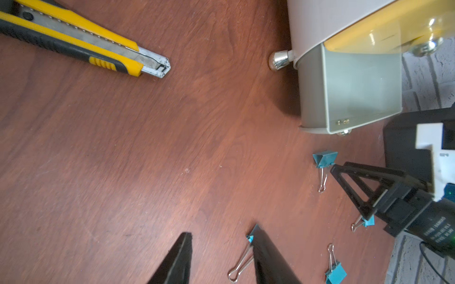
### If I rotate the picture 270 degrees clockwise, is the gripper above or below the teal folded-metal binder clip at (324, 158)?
below

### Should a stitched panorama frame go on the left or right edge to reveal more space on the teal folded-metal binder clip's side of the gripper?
right

